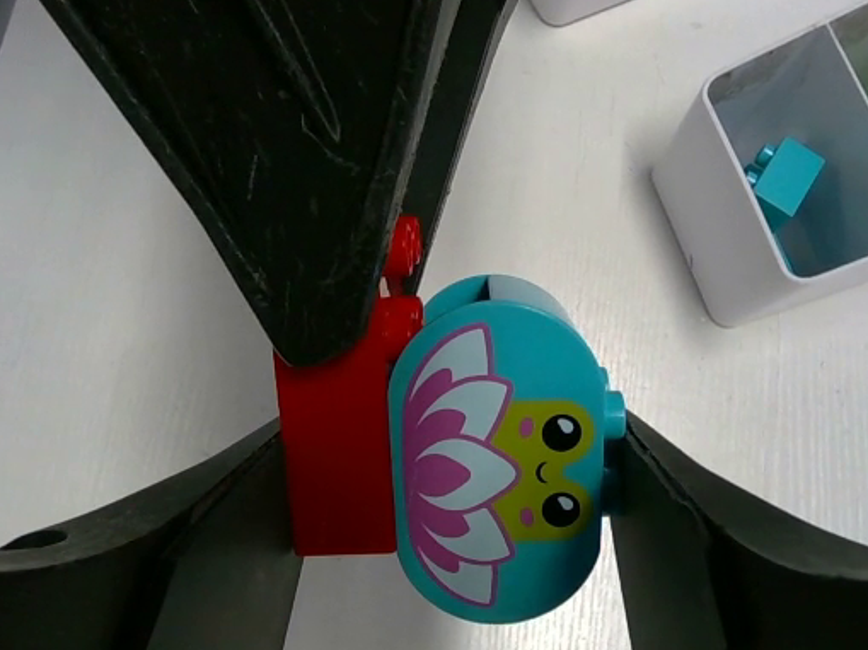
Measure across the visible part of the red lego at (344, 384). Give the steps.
Real span ≈ 1.9 cm
Opposite edges: (276, 376), (386, 390)
Span in the image = √((386 − 276)² + (390 − 376)²) = 111 px
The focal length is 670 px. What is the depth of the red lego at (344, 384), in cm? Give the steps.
Depth = focal length × real span ÷ span in the image = 670 × 1.9 ÷ 111 = 11.5 cm
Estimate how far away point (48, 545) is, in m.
0.074
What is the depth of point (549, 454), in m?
0.121
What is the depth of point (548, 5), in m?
0.341
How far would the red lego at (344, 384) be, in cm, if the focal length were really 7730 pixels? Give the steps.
Depth = focal length × real span ÷ span in the image = 7730 × 1.9 ÷ 111 = 132.3 cm
